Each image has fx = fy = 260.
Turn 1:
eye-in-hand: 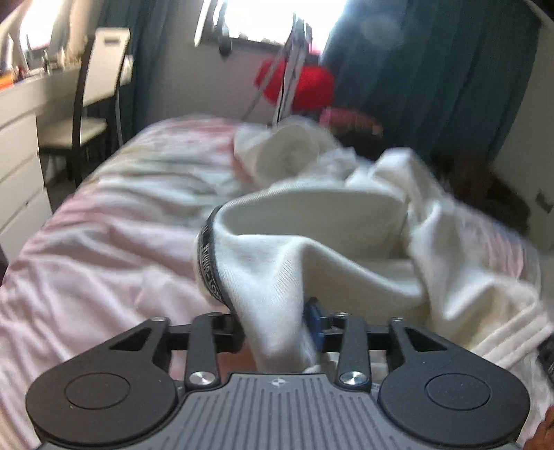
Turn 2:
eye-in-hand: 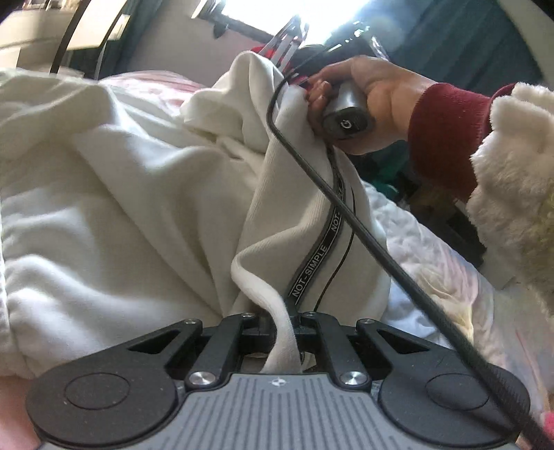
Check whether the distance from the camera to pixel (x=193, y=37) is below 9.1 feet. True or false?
true
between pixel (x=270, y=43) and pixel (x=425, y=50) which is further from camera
pixel (x=425, y=50)
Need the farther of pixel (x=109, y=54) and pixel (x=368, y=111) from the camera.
pixel (x=109, y=54)
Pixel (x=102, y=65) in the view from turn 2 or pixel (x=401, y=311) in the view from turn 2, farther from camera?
pixel (x=102, y=65) in the view from turn 2
